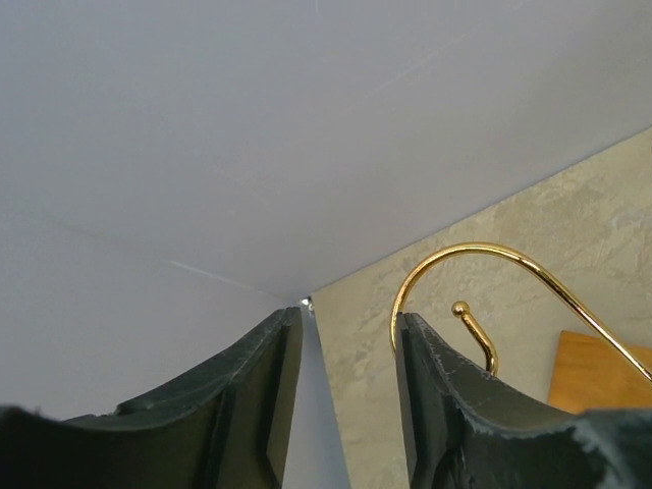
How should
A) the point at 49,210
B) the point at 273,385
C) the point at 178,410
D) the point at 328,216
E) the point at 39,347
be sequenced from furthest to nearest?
1. the point at 328,216
2. the point at 49,210
3. the point at 39,347
4. the point at 273,385
5. the point at 178,410

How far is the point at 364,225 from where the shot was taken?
1.636 feet

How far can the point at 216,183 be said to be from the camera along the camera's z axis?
0.40 m

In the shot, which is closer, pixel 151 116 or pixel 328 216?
pixel 151 116

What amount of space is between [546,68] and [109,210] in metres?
0.39

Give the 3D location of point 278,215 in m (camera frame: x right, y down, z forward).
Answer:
(-0.047, -0.029, 0.454)

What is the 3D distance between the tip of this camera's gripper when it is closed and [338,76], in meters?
0.23

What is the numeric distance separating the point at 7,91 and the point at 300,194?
22.6 cm

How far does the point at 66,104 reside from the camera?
30.1 centimetres

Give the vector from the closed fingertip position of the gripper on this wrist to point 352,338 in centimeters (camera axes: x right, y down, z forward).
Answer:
(2.8, 9.5, 41.2)

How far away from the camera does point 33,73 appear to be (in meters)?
0.28

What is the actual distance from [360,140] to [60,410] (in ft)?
1.01

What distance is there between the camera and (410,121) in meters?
0.37

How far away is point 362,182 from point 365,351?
0.736 ft

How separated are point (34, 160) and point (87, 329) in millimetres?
136

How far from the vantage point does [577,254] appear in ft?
1.42

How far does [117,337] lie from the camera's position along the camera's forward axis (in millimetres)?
394

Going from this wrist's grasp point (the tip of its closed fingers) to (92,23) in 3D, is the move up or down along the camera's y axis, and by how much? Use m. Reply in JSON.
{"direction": "up", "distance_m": 0.150}

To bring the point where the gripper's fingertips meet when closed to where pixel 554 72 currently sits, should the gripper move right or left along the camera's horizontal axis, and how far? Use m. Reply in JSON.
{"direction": "right", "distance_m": 0.185}

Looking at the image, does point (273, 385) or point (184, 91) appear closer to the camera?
point (273, 385)

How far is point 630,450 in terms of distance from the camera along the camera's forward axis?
29mm

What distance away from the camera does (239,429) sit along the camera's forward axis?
3.03 inches

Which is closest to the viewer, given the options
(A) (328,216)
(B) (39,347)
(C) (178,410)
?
(C) (178,410)

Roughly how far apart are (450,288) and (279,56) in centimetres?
32.3

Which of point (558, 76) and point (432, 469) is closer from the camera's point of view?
point (432, 469)

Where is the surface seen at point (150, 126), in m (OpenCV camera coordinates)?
(-0.125, -0.085, 0.330)

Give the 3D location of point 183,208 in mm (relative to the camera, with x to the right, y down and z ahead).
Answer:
(-128, -33, 414)
